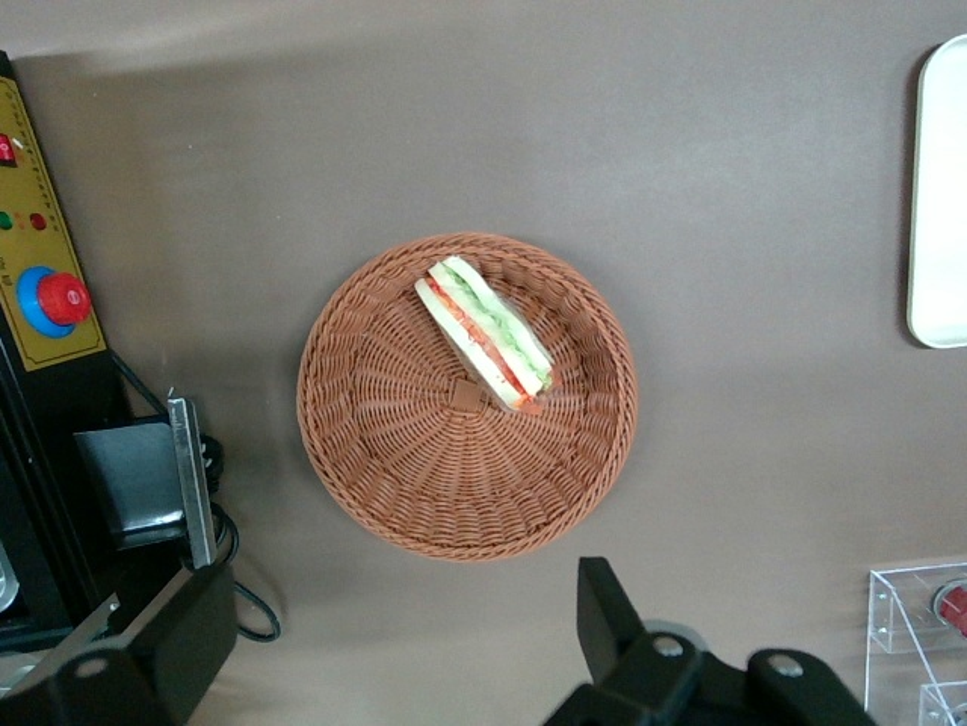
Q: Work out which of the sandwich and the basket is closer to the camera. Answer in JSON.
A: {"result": "sandwich"}
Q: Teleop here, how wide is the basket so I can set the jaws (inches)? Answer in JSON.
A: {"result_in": 11.5}
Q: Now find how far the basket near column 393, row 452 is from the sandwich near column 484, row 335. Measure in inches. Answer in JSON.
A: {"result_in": 7.0}
